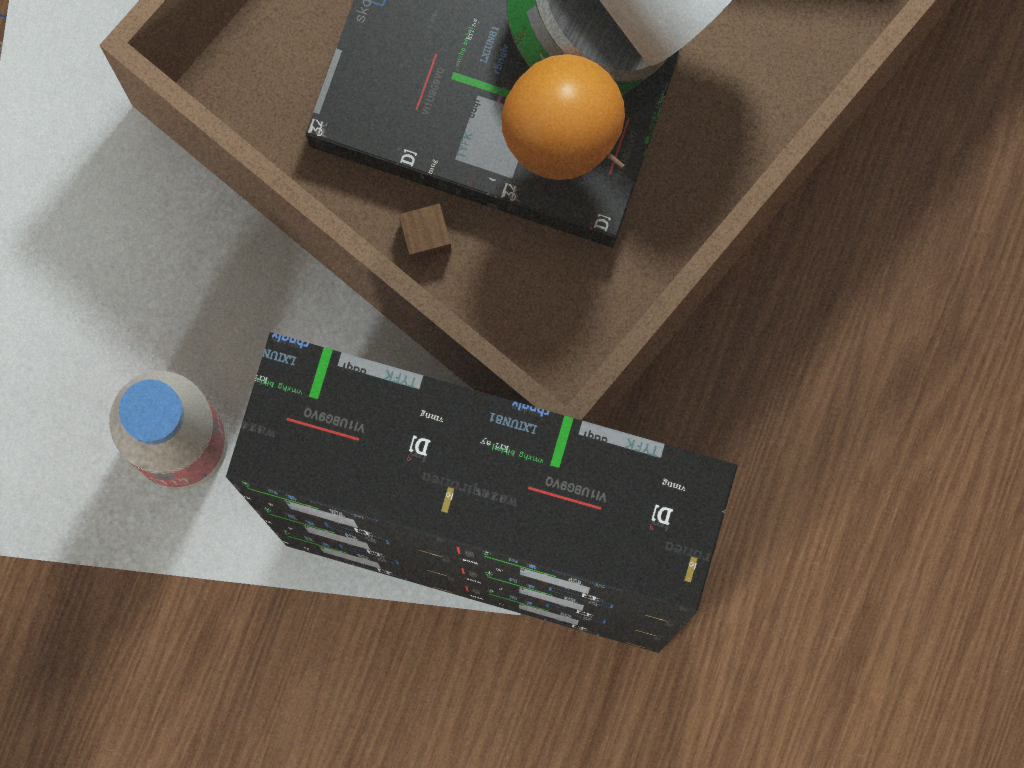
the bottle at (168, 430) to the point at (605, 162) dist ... 0.3 m
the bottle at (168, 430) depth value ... 1.3 m
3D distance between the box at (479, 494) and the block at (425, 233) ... 0.3 m
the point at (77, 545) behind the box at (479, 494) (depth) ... 0.3 m
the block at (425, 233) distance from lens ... 1.4 m
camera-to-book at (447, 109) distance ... 1.4 m
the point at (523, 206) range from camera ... 1.4 m
